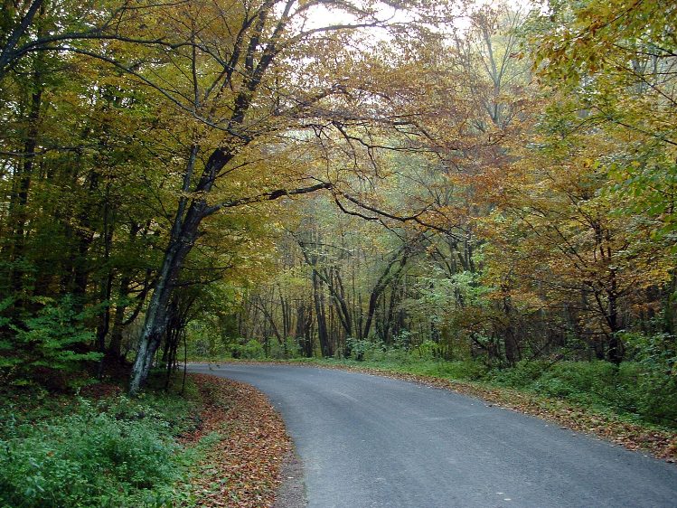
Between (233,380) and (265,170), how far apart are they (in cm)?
1108

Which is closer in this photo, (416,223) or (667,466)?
(667,466)

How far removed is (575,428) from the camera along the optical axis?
8535 millimetres

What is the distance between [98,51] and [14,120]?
2.39 meters

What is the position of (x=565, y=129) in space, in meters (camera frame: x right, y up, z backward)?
(4.84, 2.65, -9.93)

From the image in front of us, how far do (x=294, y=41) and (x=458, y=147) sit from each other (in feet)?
13.3

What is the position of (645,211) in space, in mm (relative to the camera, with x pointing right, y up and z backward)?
(5096, 697, -7718)

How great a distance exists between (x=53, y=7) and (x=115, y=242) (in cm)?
555

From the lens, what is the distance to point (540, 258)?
1254 cm

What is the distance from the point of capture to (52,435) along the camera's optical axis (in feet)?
19.9

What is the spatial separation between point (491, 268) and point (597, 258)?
9.08 feet

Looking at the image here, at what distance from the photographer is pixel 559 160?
1192 centimetres

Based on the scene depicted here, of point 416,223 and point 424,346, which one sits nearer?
point 416,223

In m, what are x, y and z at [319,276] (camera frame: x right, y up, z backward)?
(-1.20, -1.40, -29.39)

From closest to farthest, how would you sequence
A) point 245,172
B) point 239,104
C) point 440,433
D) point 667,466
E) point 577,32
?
1. point 577,32
2. point 667,466
3. point 440,433
4. point 239,104
5. point 245,172

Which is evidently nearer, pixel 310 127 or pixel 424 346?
pixel 310 127

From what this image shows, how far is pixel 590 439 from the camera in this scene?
7.74 meters

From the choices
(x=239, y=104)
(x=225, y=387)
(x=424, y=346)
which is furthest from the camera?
(x=424, y=346)

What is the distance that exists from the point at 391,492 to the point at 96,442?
3607mm

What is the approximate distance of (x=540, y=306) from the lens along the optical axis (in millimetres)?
13658

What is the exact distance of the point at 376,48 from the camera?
944 centimetres

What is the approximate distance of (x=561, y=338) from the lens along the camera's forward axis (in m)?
16.8

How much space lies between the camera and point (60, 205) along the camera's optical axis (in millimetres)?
11225
